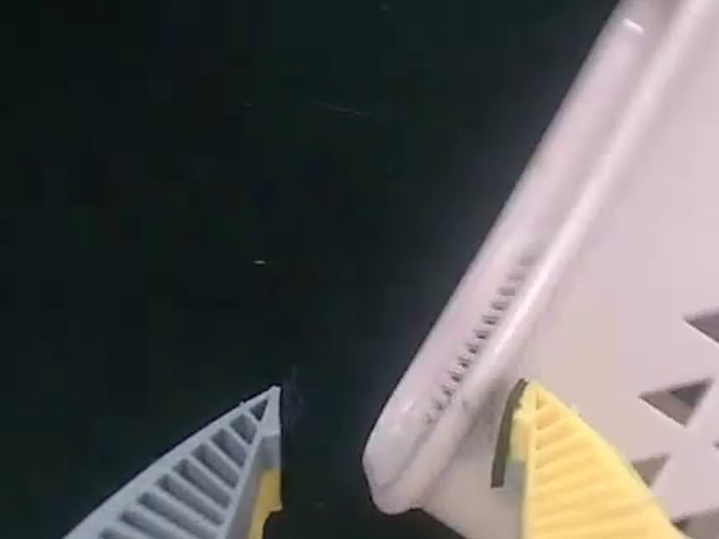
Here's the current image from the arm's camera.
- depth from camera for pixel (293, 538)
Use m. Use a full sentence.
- Pixel (293, 538) appears at a camera distance of 0.177 metres.
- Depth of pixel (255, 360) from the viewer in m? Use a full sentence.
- Pixel (255, 360) is at a depth of 0.177 metres.
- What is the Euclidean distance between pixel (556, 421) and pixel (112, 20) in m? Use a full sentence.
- Pixel (112, 20) lies at a distance from pixel (556, 421) of about 0.132 metres.
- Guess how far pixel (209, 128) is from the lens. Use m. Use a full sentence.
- Pixel (209, 128) appears at a camera distance of 0.177 metres.
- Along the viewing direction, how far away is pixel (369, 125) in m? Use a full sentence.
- The distance between the lens and pixel (369, 125) is 0.180 metres.
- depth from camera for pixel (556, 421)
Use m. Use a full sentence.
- Relative to the camera, pixel (556, 421) sits at a depth of 0.123 metres.
